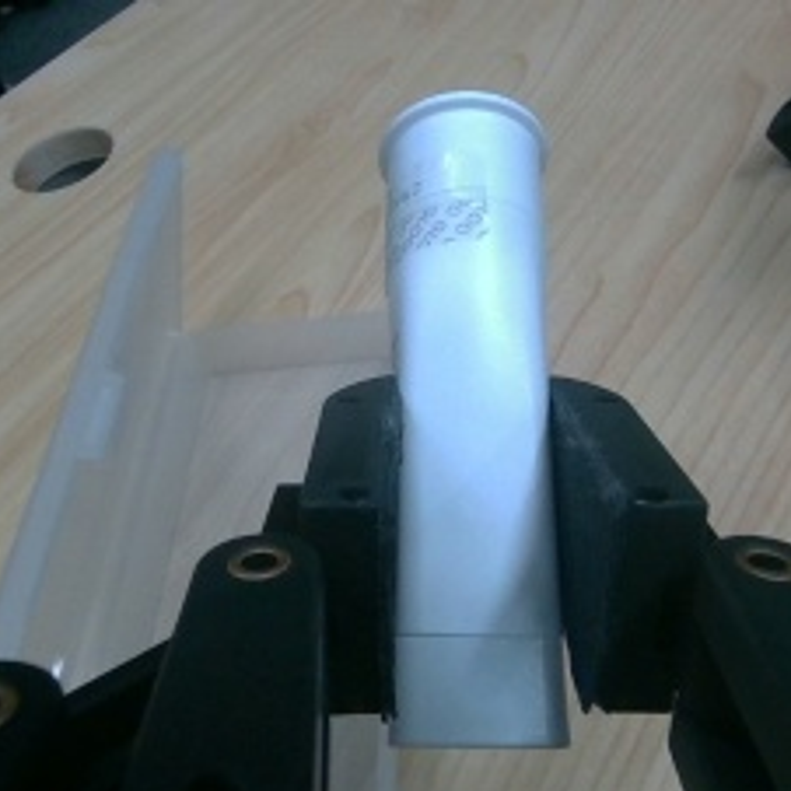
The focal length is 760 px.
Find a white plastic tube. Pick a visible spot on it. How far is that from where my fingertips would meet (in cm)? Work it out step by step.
Where the fingertips would meet: at (463, 471), depth ≈ 11.4 cm
White plastic tube: at (477, 659), depth ≈ 8.8 cm
Ahead = object depth - fingertip depth = 8.8 - 11.4 = -2.6 cm
Right of the fingertips ≈ 0.0 cm
Down from the fingertips ≈ 2.0 cm
Straight-line distance = sqrt(ahead^2 + right^2 + down^2) = sqrt((-2.6)^2 + 0.0^2 + 2.0^2) = 3.3 cm
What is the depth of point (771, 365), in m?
0.223
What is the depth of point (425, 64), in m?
0.353
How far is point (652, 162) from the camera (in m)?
0.286
